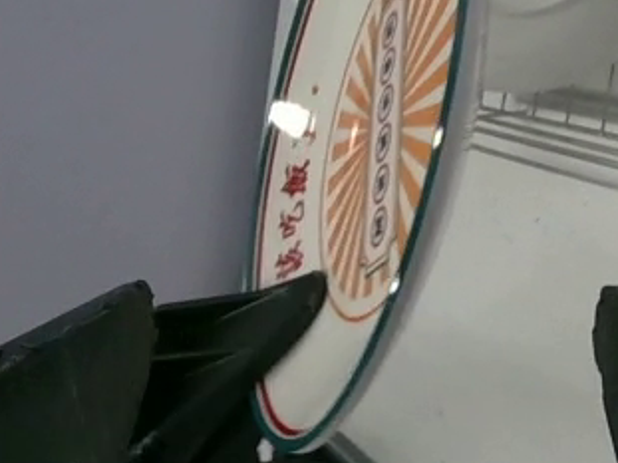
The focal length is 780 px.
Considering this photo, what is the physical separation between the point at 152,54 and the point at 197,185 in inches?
6.42

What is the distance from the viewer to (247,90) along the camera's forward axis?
95.5cm

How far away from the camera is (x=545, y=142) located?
52.9 centimetres

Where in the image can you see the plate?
(374, 128)

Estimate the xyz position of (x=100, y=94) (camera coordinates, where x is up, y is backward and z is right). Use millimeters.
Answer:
(152, -885, -228)

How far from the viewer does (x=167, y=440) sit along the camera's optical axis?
0.267m

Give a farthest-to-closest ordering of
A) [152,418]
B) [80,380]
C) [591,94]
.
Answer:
[591,94] > [152,418] > [80,380]

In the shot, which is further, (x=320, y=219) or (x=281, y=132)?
(x=281, y=132)

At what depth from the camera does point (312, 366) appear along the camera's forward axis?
9.67 inches

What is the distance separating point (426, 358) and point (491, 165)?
174 millimetres

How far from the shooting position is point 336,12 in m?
0.265

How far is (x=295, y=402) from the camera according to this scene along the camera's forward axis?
245 millimetres

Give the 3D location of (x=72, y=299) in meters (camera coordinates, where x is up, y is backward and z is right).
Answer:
(-0.076, -0.932, -0.268)

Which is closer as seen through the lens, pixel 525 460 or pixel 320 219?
pixel 320 219

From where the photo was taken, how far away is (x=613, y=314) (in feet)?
0.430

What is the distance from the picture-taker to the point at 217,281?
3.291ft

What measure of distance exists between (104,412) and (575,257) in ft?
1.414

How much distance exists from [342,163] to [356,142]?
15 mm
